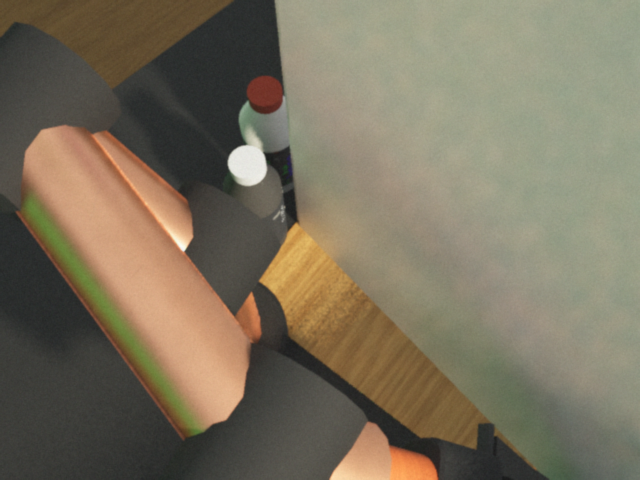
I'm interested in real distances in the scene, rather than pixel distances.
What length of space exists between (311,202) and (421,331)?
0.487 feet

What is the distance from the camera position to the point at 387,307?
73.3 centimetres

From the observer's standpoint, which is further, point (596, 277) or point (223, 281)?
point (223, 281)

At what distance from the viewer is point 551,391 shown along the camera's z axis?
0.543 meters

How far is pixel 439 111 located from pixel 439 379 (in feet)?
1.257

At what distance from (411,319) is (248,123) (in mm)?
224

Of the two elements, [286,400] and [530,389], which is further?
[530,389]

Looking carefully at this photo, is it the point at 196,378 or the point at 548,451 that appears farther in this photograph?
the point at 548,451

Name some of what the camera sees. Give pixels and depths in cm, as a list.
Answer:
- bottle [257,188]: 66.4 cm

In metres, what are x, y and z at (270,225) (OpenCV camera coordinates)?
(-0.045, -0.013, 0.718)

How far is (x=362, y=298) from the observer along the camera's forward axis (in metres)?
0.761

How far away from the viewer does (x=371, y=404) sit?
72.5 cm

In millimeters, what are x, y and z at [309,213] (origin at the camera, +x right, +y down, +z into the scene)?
(-10, -24, 729)

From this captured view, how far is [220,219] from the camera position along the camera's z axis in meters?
0.530

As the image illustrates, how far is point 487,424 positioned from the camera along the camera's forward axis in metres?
0.575

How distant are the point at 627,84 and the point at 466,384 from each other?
454 mm

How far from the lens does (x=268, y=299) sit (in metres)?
0.725

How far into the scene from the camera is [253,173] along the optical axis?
2.117 ft
